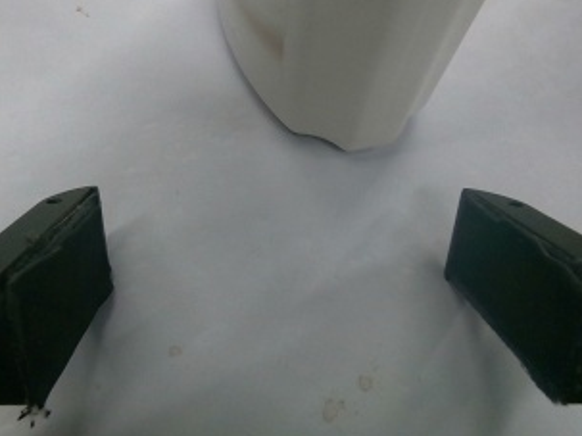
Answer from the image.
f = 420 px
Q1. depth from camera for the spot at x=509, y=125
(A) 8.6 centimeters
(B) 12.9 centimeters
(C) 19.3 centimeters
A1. (B) 12.9 centimeters

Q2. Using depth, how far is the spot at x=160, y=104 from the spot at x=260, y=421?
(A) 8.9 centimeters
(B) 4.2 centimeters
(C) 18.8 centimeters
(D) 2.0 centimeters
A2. (A) 8.9 centimeters

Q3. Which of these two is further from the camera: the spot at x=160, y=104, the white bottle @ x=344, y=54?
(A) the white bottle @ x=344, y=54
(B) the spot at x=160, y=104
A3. (B) the spot at x=160, y=104

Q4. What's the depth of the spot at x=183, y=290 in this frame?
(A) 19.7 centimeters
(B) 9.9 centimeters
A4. (B) 9.9 centimeters

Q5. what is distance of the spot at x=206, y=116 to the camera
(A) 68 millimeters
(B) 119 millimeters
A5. (B) 119 millimeters

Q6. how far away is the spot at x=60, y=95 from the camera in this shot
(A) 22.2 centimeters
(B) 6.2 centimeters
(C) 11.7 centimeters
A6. (C) 11.7 centimeters

